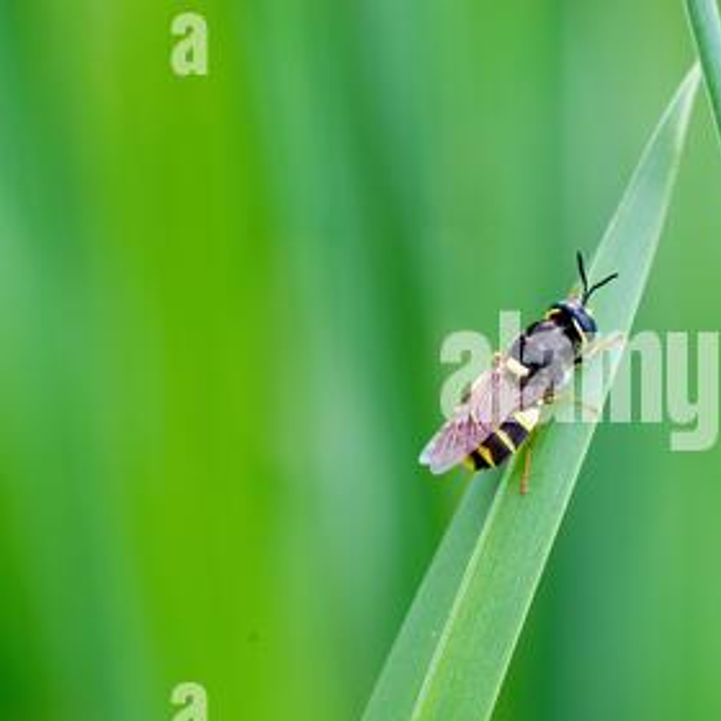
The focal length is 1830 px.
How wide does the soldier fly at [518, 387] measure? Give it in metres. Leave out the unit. 0.004
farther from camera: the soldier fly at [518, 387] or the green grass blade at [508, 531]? soldier fly
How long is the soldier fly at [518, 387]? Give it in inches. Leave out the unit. 0.6
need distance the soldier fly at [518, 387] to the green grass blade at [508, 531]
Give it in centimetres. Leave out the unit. 2.2
